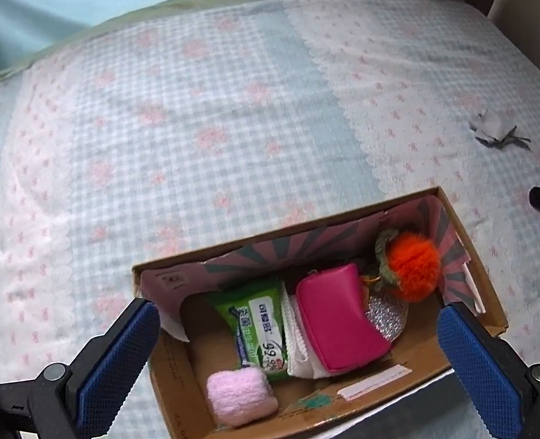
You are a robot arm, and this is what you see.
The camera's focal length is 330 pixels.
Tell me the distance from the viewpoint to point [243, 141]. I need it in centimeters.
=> approximately 45.2 cm
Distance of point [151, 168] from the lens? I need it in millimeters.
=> approximately 439 mm
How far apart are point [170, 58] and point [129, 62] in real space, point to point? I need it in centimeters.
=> approximately 8.6 cm
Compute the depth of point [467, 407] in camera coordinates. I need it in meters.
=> approximately 0.296 m
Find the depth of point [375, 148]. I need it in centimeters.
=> approximately 44.7 cm
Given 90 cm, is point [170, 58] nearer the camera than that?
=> yep
